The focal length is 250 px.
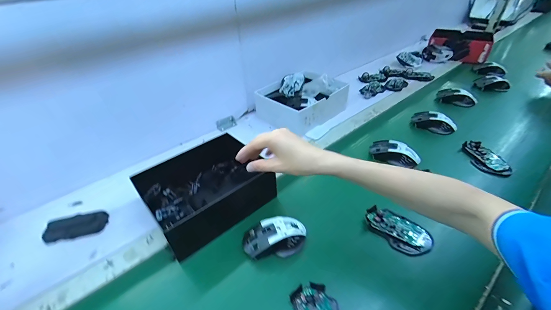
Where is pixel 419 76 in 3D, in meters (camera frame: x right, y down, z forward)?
(0.566, -0.307, 0.988)

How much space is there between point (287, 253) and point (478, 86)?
0.91 metres

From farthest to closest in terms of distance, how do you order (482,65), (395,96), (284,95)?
1. (482,65)
2. (395,96)
3. (284,95)

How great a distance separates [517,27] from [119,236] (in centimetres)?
236.9

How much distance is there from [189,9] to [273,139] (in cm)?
53.2

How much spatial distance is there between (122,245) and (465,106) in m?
1.01

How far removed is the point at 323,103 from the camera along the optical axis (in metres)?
0.73

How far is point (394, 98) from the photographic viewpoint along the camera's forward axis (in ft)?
2.82

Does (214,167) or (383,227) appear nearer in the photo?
(383,227)

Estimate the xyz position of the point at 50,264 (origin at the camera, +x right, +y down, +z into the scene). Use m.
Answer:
(-0.402, 0.195, 0.450)

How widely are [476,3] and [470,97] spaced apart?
4.452 feet

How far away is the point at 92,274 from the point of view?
43.2 cm

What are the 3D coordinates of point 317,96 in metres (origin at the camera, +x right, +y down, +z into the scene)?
(0.136, -0.189, 0.811)

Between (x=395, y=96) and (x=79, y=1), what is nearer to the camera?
(x=79, y=1)

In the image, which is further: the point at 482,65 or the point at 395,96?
the point at 482,65

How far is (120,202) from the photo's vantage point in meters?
0.56

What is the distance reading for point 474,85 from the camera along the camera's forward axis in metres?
0.88

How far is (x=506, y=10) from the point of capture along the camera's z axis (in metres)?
1.46

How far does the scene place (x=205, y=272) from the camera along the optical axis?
1.515 feet

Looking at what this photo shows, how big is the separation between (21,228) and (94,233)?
162mm

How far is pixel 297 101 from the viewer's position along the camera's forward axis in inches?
29.82

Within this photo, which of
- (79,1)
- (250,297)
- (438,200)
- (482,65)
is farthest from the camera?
(482,65)

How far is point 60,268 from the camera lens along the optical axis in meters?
0.44
